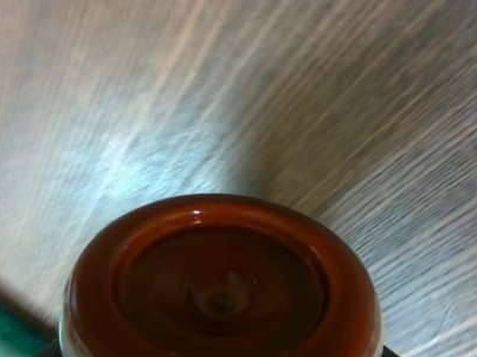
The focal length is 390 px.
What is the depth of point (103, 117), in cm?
13.8
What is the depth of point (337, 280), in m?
0.076
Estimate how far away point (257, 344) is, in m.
0.072
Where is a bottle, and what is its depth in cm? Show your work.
Location: (220, 326)
Edges: (63, 310), (379, 310)
Apparent span = 379 − 63 = 316 px
Real span ≈ 5.9 cm
Distance = focal length × real span ÷ apparent span = 390 × 5.9 ÷ 316 = 7.3 cm
